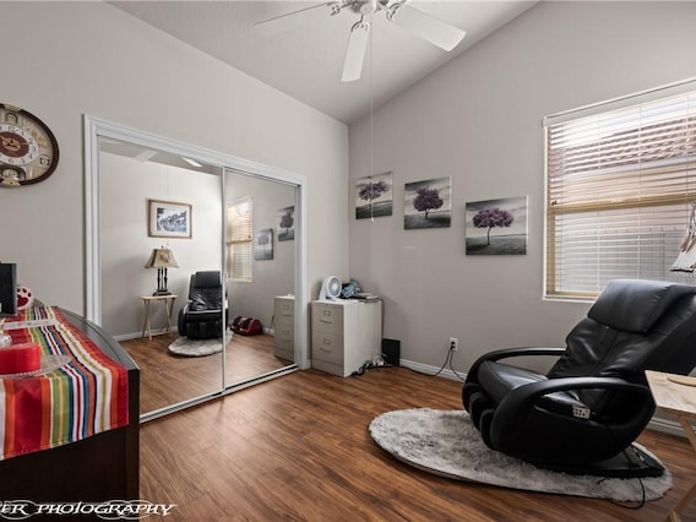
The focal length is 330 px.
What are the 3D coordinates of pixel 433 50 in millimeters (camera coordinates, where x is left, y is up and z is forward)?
(-763, 1901, 2986)

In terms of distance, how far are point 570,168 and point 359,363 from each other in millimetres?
2548

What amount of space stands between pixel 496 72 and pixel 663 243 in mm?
1871

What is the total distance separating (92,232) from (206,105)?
4.31ft

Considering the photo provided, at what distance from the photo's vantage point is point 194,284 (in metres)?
2.66

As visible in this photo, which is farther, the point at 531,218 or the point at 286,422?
the point at 531,218

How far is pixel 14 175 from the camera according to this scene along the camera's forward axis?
1.69 m

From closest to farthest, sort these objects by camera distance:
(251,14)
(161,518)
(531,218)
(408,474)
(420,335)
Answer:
(161,518) < (408,474) < (251,14) < (531,218) < (420,335)

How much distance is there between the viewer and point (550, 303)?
2711 mm

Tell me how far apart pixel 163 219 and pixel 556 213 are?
3171 mm

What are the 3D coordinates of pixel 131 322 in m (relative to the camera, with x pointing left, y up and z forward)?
(1.59, -0.46, 2.33)

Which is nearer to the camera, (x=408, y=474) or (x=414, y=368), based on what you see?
(x=408, y=474)

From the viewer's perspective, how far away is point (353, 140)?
395 cm

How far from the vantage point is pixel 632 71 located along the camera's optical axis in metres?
2.40

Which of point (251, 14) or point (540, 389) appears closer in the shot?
point (540, 389)

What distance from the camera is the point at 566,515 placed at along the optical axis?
1.54 metres

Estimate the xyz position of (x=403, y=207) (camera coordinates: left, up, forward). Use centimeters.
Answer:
(-59, 57, 351)

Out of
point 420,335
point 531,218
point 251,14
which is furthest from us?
point 420,335

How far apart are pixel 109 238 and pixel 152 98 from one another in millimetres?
1034

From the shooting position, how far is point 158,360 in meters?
2.49

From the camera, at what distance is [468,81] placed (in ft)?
10.2

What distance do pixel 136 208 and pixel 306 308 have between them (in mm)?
1847

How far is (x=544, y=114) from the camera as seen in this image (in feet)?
8.99
